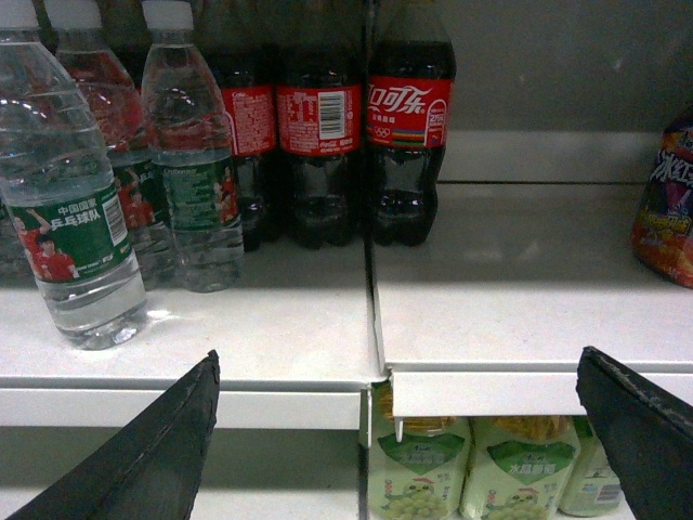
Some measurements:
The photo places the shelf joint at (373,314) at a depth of thirty-seven centimetres.
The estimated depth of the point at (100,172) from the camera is twenty-seven centimetres.
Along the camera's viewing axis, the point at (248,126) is thirty-eight centimetres out.
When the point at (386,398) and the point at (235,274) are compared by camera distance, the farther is the point at (235,274).
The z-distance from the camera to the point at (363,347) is thirty-three centimetres.
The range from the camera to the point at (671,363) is thirty centimetres.
